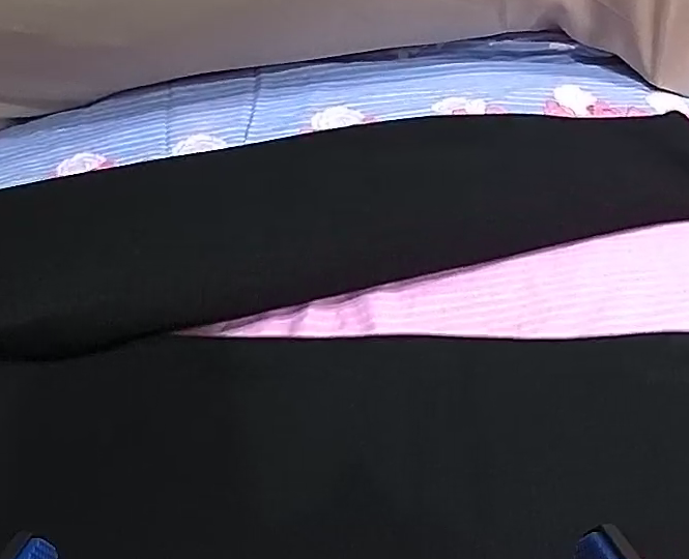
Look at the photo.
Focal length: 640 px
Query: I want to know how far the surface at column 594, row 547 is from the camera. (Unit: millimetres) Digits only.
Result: 102
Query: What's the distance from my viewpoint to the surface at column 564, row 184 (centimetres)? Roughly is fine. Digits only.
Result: 39
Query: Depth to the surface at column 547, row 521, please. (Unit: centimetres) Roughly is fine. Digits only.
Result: 22
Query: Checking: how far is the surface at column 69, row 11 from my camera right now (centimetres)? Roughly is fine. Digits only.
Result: 40
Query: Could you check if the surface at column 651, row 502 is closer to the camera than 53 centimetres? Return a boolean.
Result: True
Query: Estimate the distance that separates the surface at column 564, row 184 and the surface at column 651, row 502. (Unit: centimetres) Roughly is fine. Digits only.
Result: 22
